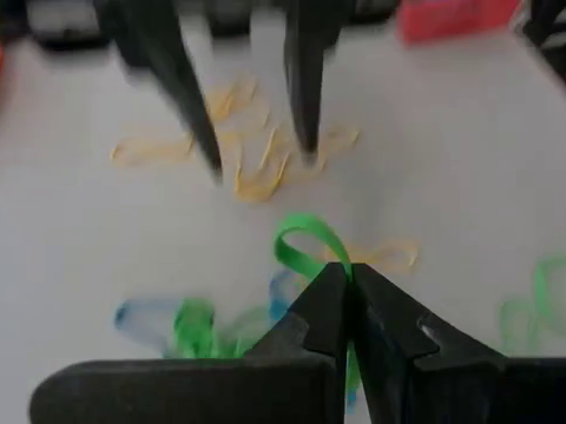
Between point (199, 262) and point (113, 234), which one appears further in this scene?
point (113, 234)

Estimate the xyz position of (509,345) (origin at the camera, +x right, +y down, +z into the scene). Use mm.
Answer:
(155, 92, 247)

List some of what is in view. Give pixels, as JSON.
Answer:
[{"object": "green rubber band", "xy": [308, 240]}]

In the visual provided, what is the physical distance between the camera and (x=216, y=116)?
40.0cm

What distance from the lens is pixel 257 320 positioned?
0.910 feet

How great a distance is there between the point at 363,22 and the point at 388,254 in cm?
16.7

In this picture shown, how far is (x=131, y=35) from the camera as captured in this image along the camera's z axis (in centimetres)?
17.0

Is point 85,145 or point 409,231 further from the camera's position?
point 85,145

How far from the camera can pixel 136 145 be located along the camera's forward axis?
38.9cm

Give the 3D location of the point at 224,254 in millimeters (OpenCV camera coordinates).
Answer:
(-46, 35, 311)

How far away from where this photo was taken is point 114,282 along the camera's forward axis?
308mm

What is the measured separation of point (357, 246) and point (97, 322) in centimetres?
20.5

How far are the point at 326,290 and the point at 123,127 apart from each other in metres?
0.38

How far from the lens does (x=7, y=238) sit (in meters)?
0.34

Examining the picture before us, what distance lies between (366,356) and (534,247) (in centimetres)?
27.0

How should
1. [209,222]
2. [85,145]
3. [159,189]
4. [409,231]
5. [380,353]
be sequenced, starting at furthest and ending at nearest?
1. [85,145]
2. [159,189]
3. [209,222]
4. [409,231]
5. [380,353]

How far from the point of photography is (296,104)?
173 millimetres

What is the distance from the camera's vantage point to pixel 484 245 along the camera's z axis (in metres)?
0.29
